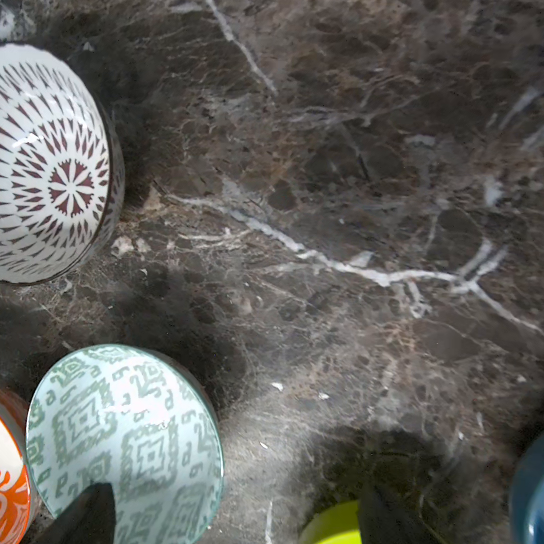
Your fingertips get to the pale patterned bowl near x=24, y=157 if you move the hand 133 millimeters left, 70 millimeters up and 166 millimeters forward.
